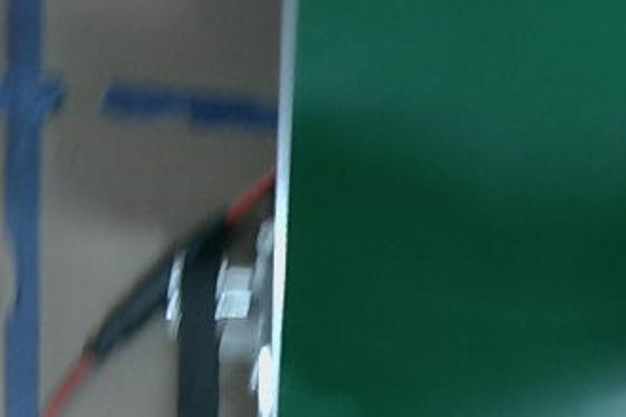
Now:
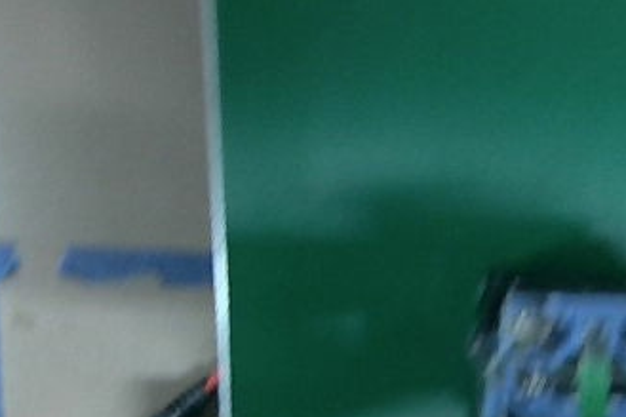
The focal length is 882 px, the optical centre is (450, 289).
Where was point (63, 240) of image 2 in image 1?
[107, 72]
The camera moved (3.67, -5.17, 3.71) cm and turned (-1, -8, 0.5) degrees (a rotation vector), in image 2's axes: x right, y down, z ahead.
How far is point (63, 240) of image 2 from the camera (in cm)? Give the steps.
Same point in image 1: (107, 72)
Lens distortion: small
Corrected for the turn = (107, 72) rotated by (1, 8, -0.5) degrees = (239, 68)
Disparity in x = 239 - 63 = 176 px
Pixels from centre = 239 - 450 = -211 px
Depth = (focal length · move right - pixels from centre · move ahead) / disparity = (882 · 3.67 - (-211) · 3.71) / 176 = (3236.94 - (-782.81)) / 176 = 4019.75 / 176 = 22.8 cm
